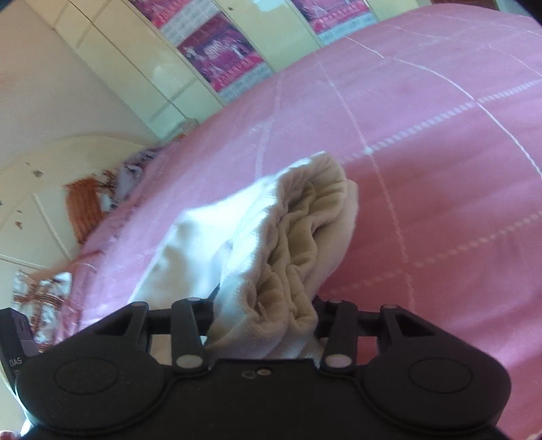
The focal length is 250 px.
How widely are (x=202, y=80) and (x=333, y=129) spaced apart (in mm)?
1472

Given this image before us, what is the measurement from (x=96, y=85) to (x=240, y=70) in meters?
1.064

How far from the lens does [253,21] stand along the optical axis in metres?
1.101

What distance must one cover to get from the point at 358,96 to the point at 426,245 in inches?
10.82

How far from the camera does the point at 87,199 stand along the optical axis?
98.8 cm

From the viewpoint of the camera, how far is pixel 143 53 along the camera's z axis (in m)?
1.236

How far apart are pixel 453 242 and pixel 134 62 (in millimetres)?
1926

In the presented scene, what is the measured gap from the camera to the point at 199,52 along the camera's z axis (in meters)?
1.260

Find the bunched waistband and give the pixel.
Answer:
(298, 254)

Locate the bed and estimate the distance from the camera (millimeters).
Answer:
[440, 169], 180 millimeters

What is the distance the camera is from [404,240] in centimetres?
17.2

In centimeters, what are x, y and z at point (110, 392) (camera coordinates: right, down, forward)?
(-3.4, 3.6, 4.0)

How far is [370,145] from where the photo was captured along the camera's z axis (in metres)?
0.253

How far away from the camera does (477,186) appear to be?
14.8 cm

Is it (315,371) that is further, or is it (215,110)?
(215,110)

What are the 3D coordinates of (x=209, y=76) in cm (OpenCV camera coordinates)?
(-36.2, -99.5, 138.6)

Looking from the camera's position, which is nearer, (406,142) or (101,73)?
(406,142)

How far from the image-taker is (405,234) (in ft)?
0.572

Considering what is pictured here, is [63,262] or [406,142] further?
[63,262]
